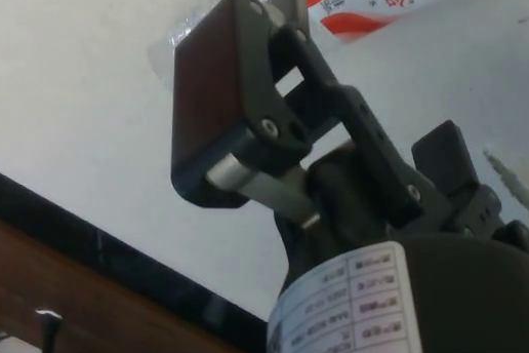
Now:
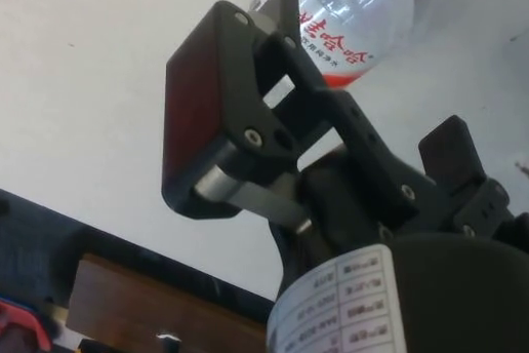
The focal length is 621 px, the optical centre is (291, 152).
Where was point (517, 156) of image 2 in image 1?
[488, 145]
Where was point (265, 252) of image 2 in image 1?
[195, 222]
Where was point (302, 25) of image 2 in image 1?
out of view
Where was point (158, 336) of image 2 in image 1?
[37, 311]
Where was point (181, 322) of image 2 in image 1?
[68, 297]
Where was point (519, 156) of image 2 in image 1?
[489, 145]
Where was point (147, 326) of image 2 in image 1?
[26, 299]
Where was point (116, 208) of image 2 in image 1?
[37, 155]
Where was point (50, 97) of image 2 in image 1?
out of view
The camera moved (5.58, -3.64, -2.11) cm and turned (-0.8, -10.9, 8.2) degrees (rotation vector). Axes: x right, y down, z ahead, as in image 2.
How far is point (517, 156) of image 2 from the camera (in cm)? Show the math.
In image 1: (488, 145)
Lens distortion: small
Corrected for the turn = (488, 145) rotated by (0.8, 10.9, -8.2) degrees = (624, 96)
Disparity in x = 624 − 517 = 107 px
Pixels from centre = 624 − 291 = 333 px
Depth = (focal length × move right − pixels from centre × move ahead) / disparity = (621 × 5.58 − 333 × (-2.11)) / 107 = (3465.18 − (-702.63)) / 107 = 4167.81 / 107 = 39.0 cm
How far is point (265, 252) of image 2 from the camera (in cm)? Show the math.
In image 1: (195, 222)
Lens distortion: small
Corrected for the turn = (195, 222) rotated by (0.8, 10.9, -8.2) degrees = (324, 217)
Disparity in x = 324 − 265 = 59 px
Pixels from centre = 324 − 291 = 33 px
Depth = (focal length × move right − pixels from centre × move ahead) / disparity = (621 × 5.58 − 33 × (-2.11)) / 59 = (3465.18 − (-69.63)) / 59 = 3534.81 / 59 = 59.9 cm
